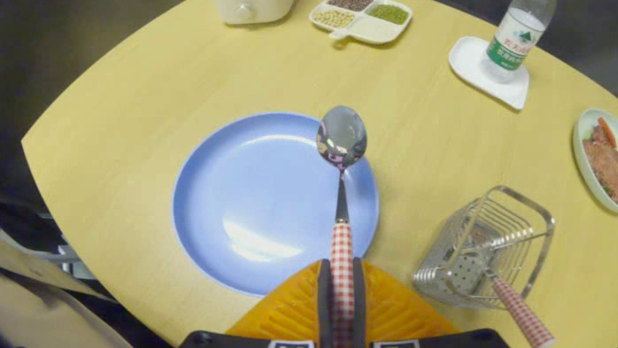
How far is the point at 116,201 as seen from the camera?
0.328 metres

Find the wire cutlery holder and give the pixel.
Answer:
[486, 249]

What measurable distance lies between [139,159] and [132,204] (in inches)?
2.77

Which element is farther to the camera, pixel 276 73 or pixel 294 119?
pixel 276 73

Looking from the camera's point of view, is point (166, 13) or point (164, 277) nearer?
point (164, 277)

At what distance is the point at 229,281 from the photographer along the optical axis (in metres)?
0.255

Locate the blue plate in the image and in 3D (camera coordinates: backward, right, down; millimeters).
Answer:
[243, 200], at (-306, -71, 33)

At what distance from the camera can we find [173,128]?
36.4 cm

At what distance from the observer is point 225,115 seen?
364mm

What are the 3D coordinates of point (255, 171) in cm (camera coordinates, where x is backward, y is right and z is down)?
(-31.8, -5.9, -0.3)

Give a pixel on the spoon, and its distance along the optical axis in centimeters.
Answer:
[342,160], 21.5 centimeters

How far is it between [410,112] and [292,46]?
22.1cm

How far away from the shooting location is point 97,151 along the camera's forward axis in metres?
0.365

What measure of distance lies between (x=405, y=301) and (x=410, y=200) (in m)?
0.214

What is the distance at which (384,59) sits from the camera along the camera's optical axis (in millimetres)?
390

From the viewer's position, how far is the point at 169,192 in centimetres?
32.6

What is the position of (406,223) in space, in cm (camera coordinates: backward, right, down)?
(-28.9, 10.1, 6.1)

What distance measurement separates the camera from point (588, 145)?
0.886ft

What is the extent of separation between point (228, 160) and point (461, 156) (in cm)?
27.5

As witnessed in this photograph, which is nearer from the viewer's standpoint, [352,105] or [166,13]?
[352,105]
